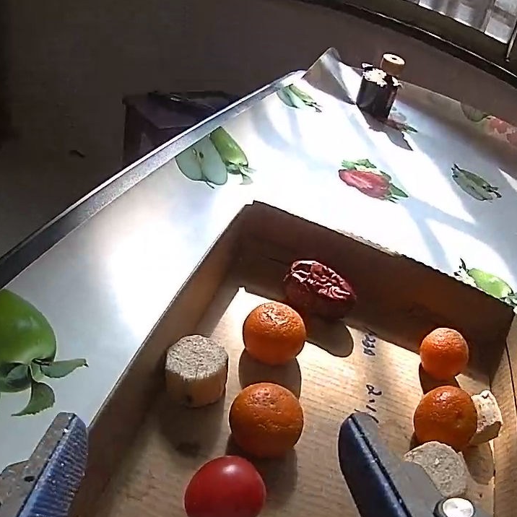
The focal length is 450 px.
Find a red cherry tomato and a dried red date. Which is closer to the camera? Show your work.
Red cherry tomato: pixel (225, 494), depth ~ 15.6 cm
Dried red date: pixel (314, 289), depth ~ 25.4 cm
Comparison: 15.6 < 25.4
Closer: red cherry tomato
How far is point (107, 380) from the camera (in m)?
0.214
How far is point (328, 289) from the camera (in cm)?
25.3
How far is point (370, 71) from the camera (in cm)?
58.7
